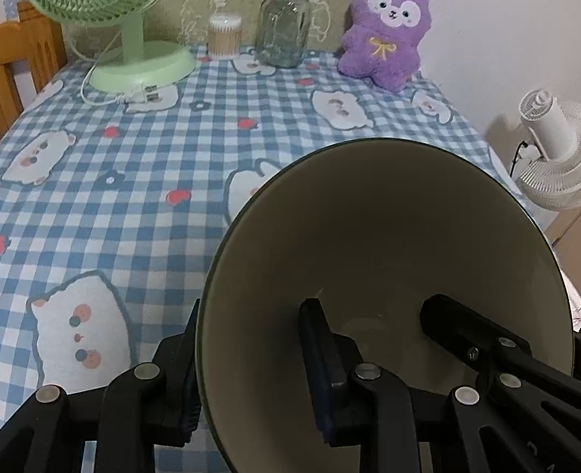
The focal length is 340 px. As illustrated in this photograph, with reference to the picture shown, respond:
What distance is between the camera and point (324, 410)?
74 mm

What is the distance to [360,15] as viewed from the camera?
45.7cm

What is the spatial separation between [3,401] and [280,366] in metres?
0.209

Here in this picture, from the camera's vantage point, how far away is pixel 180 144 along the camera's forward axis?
13.30 inches

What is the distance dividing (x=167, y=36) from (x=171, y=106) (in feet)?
0.775

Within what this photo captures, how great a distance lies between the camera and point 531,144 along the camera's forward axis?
1.965 feet

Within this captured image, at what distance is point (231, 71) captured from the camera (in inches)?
18.34

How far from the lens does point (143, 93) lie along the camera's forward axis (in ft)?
1.291

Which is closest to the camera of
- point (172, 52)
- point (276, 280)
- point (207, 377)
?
point (207, 377)

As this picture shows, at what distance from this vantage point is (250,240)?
0.294ft

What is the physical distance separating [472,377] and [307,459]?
3.02 inches

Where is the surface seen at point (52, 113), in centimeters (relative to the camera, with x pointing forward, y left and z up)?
(34.5, 31.6, 16.3)

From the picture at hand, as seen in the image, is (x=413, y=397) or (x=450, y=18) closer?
(x=413, y=397)

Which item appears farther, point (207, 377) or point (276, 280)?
point (276, 280)

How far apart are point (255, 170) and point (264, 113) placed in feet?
0.369

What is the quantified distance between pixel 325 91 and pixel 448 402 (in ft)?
1.541

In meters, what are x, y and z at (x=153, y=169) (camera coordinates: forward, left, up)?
(0.308, 0.135, 0.065)

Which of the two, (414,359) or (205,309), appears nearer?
(205,309)

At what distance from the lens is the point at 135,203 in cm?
27.7

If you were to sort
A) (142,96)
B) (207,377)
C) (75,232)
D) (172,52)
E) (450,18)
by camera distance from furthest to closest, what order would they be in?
(450,18) → (172,52) → (142,96) → (75,232) → (207,377)

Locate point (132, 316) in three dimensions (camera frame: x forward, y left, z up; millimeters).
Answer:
(215, 111, -58)

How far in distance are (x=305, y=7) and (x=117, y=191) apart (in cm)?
38.8

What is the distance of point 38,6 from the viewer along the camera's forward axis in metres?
0.253
